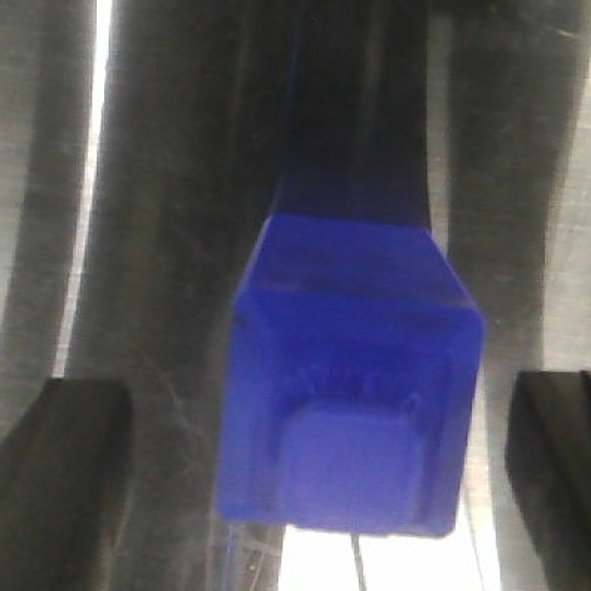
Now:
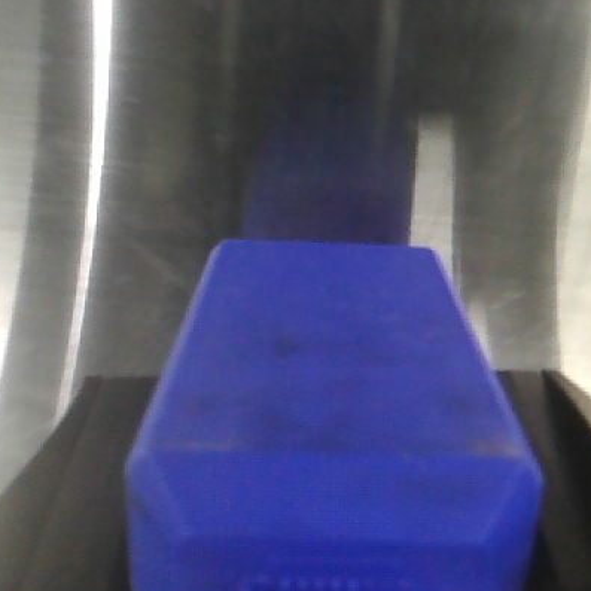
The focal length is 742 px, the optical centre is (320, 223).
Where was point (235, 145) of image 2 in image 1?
[271, 144]
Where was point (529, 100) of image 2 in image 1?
[518, 111]
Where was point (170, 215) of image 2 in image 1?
[213, 203]
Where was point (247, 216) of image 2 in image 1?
[278, 205]
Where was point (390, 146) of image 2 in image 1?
[401, 148]
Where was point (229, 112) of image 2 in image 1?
[267, 116]
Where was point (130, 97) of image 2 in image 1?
[184, 102]
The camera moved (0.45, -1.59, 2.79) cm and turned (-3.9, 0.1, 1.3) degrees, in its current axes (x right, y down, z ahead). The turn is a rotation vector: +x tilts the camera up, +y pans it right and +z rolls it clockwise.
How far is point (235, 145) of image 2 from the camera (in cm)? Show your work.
Same point in image 1: (271, 144)
Lens distortion: small
With the camera's turn undone = (271, 144) rotated by (3.9, -0.1, -1.3) degrees = (267, 94)
Disparity in y = 94 - 145 = -51 px
Pixels from centre = 94 - 223 = -129 px
Depth = (focal length * move down - pixels from centre * move ahead) / disparity = (742 * (-1.59) - (-129) * 2.79) / (-51) = (-1179.78 - (-359.91)) / (-51) = -819.87 / (-51) = 16.1 cm
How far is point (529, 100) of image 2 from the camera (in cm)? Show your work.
Same point in image 1: (518, 111)
Lens distortion: small
With the camera's turn undone = (518, 111) rotated by (3.9, -0.1, -1.3) degrees = (516, 54)
Disparity in y = 54 - 100 = -46 px
Pixels from centre = 54 - 223 = -169 px
Depth = (focal length * move down - pixels from centre * move ahead) / disparity = (742 * (-1.59) - (-169) * 2.79) / (-46) = (-1179.78 - (-471.51)) / (-46) = -708.27 / (-46) = 15.4 cm
